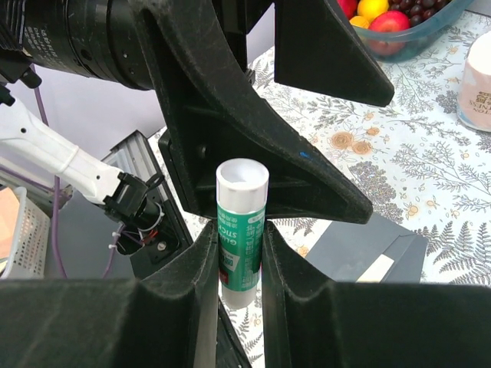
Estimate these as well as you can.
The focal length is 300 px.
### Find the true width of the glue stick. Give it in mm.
17

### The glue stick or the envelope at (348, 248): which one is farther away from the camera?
envelope

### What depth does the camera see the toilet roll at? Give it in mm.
425

